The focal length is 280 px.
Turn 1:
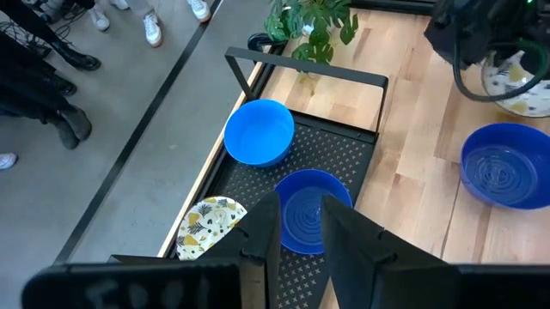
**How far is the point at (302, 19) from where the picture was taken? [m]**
Depth: 0.47 m.

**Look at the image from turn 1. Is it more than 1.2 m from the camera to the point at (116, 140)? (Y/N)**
Y

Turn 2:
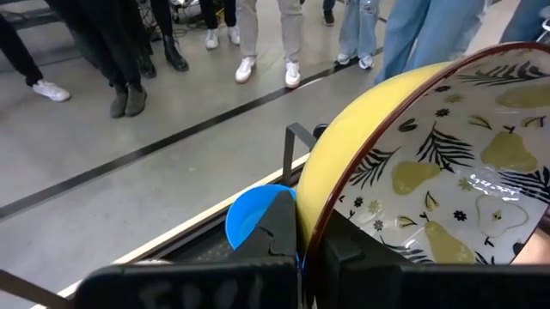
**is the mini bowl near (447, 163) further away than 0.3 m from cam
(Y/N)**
N

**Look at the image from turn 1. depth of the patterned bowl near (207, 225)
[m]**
The depth is 0.44 m.

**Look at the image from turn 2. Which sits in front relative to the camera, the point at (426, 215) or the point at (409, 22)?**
The point at (426, 215), it seems.

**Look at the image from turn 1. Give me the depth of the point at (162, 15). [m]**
Estimated at 2.08 m.

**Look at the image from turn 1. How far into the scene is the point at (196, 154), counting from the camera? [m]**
The point at (196, 154) sits about 1.54 m away.

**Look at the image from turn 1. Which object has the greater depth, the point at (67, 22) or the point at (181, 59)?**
The point at (67, 22), I'd say.

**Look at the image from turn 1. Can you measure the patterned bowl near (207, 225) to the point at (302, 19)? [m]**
Estimated: 0.37 m.

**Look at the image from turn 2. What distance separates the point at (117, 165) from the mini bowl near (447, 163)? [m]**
Just about 1.75 m.

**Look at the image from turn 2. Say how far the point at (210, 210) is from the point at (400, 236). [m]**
They're about 0.33 m apart.

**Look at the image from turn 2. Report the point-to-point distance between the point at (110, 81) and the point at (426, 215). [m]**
Just about 2.07 m.

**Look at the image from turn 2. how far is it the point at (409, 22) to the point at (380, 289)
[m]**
I'd say 1.78 m.

